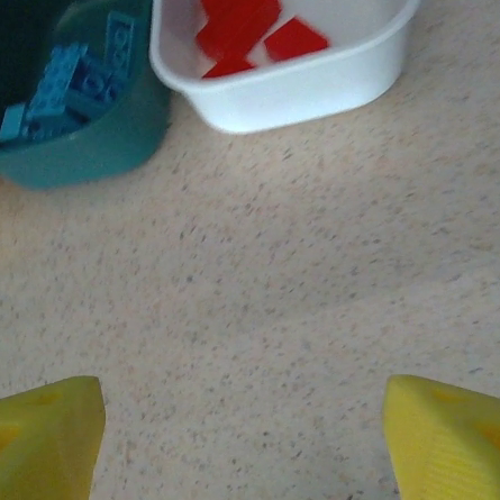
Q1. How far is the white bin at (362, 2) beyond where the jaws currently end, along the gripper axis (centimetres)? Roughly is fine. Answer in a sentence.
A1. In the pointing direction, the distance still to close between the jaws and the white bin at (362, 2) is 30 cm.

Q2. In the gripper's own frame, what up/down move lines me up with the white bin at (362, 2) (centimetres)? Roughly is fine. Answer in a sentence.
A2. In the gripper's frame, the vertical correction needed to align with the white bin at (362, 2) is 8 cm up.

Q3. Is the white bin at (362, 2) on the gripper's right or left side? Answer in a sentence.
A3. Horizontally, the white bin at (362, 2) is offset from the gripper to the right.

